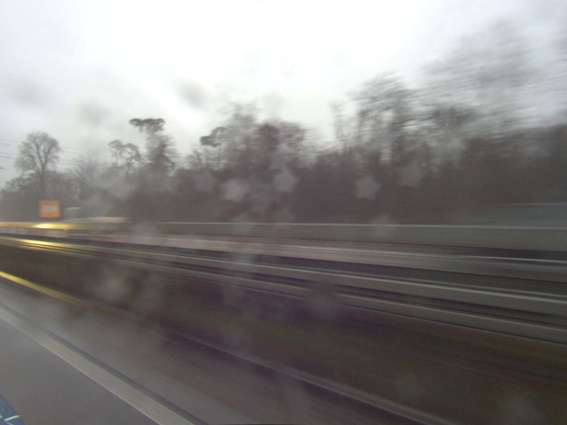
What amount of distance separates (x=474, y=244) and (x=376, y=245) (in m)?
0.90

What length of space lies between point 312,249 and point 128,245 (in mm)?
5299

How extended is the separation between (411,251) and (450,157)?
5872cm

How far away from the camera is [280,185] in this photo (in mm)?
4413

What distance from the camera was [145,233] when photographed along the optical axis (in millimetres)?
6613

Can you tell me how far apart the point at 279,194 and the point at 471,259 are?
2.24m

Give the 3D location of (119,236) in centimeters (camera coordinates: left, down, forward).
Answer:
(353, 49, 743)

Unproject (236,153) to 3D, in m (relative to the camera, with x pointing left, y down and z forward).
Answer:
(6.01, -7.37, 44.87)

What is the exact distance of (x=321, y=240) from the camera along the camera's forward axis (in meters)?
4.16

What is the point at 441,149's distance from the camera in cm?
5573

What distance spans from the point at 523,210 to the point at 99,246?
8271mm

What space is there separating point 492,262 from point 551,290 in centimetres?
53

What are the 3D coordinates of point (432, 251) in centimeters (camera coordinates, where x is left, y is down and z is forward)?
(-139, 35, 339)

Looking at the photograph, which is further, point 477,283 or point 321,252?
point 321,252

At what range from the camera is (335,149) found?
212 feet

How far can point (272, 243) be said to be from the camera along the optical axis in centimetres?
455

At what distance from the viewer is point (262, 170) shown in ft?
163

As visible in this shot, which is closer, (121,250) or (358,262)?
(358,262)

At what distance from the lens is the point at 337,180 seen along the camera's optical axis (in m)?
3.97

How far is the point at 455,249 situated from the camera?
3259 mm

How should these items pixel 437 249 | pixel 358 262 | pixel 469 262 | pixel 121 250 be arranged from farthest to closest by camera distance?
1. pixel 121 250
2. pixel 358 262
3. pixel 437 249
4. pixel 469 262

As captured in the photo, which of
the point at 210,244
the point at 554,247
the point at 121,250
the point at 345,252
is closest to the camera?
the point at 554,247

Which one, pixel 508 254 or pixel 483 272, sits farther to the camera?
pixel 483 272
